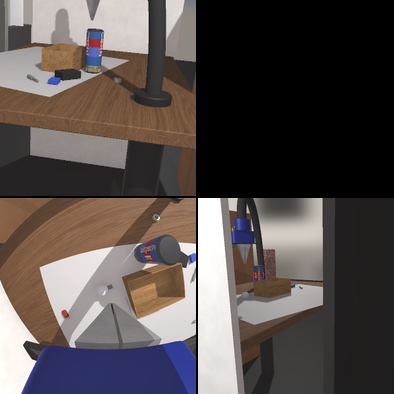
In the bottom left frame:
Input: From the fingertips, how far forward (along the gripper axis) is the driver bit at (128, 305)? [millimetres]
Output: around 148 mm
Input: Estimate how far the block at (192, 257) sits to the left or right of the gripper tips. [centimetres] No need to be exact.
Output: 29 cm to the right
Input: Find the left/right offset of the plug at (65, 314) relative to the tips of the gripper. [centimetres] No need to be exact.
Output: 13 cm to the left
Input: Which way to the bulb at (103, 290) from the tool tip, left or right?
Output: left
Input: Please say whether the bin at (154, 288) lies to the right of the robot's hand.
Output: yes
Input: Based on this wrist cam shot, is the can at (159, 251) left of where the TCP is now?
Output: no
